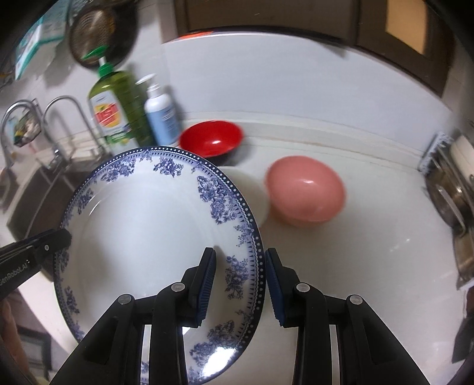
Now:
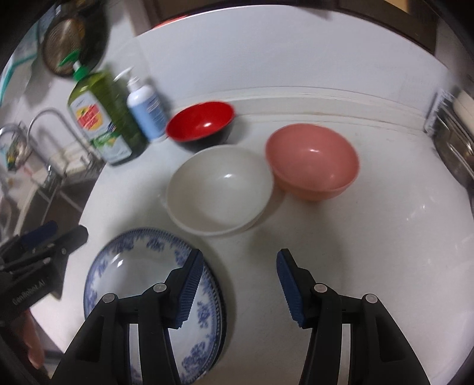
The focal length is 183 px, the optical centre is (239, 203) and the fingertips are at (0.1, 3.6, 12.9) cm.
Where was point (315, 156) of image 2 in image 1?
[308, 188]
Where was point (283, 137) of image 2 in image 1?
[282, 167]
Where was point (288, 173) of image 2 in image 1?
[282, 200]
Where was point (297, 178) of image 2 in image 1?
[289, 205]
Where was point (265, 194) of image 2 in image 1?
[260, 216]
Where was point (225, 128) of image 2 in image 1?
[232, 150]
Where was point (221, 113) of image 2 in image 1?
[230, 134]
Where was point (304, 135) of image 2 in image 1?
[300, 167]
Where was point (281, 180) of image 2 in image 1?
[275, 206]
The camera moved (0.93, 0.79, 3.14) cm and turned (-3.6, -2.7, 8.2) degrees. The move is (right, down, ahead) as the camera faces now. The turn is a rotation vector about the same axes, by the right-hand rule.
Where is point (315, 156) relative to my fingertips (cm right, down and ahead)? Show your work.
Same point in image 1: (308, 188)
Lens distortion: small
Corrected for the turn = (308, 188) rotated by (3.6, 2.7, -8.2) degrees = (315, 165)
Shift in y = 165 - 156 = 9 px, too small to triangulate
Estimated depth ≈ 24.5 cm
Right of the camera ≈ 11.2 cm
Down from the camera ≈ -6.9 cm
From the fingertips = (right, down, depth) - fingertips = (11.2, -6.9, 24.5) - (0.1, 3.6, 12.9) = (11.1, -10.5, 11.6) cm
Is that point where the fingertips would close? no
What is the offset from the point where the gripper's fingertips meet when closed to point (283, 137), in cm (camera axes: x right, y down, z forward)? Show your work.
Same point in image 1: (282, 167)
Lens distortion: too large to triangulate
Estimated depth ≈ 23.9 cm
Right of the camera ≈ 6.2 cm
Down from the camera ≈ -9.3 cm
From the fingertips = (right, down, depth) - fingertips = (6.2, -9.3, 23.9) - (0.1, 3.6, 12.9) = (6.1, -12.9, 11.0) cm
Is that point where the fingertips would close? no
